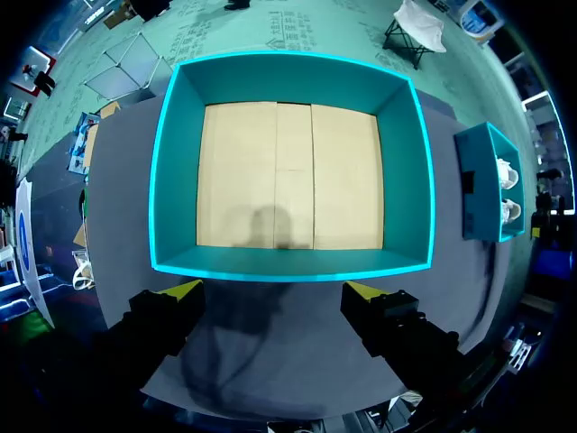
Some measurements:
1. What's the range from the camera to the spot at pixel 217,336 in centimeters? Digits only.
33.5
2. What's the range from the camera to the spot at pixel 292,254 in centimeters? Digits only.
28.9
3. What's the range from the camera to the spot at pixel 134,162 in centimeters? Digits only.
32.2
4. What's the range from the camera to the spot at pixel 182,353 in centimeters? Digits only.
33.3
5. What's the range from the camera to the spot at pixel 219,65 in centimeters? Digits only.
20.8
6. What's the range from the camera to the spot at pixel 231,93 in centimeters? Digits only.
28.7
7. I want to know how far the spot at pixel 203,328 is from the camera. Use centimeters. Digits only.
33.3
